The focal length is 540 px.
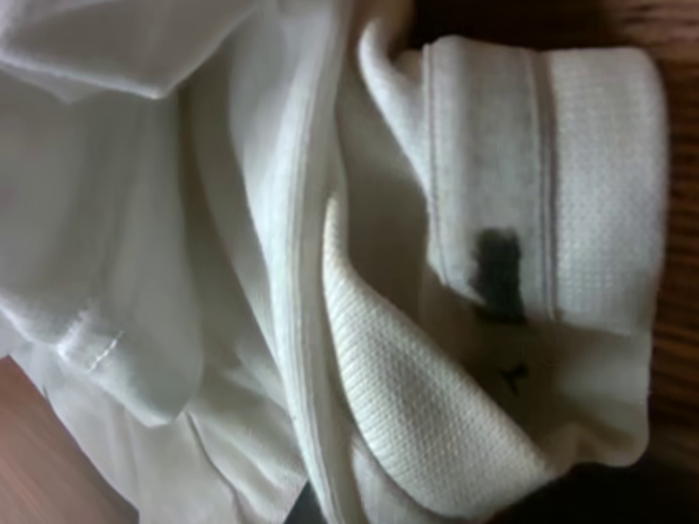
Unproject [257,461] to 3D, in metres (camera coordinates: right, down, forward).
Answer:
(-0.021, 0.045, 0.123)

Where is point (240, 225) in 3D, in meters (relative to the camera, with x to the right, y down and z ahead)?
(-0.020, -0.007, 0.100)

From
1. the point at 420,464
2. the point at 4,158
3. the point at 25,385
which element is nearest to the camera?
the point at 420,464

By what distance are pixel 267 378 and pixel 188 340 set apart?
0.70 inches

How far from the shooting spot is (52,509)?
28.2 centimetres

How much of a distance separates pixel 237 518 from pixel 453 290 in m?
0.102

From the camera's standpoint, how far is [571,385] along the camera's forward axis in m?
0.068

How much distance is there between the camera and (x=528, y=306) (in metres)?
0.064

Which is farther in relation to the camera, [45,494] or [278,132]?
[45,494]

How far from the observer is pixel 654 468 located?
0.233ft

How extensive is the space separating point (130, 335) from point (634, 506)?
90mm

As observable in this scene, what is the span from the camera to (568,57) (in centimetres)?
6.0

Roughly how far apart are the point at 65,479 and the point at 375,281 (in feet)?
0.817

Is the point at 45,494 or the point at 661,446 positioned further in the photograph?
the point at 45,494

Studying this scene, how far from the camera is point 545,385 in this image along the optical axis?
70 millimetres

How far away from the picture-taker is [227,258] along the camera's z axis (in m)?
0.109

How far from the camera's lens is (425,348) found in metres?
0.061

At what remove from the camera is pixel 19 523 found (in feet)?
1.119

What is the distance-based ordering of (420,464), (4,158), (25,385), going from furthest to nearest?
(25,385) > (4,158) > (420,464)

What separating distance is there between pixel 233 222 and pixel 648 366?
2.81 inches

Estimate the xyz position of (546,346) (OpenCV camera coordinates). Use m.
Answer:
(0.026, 0.011, 0.068)

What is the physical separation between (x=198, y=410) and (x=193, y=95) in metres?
0.072
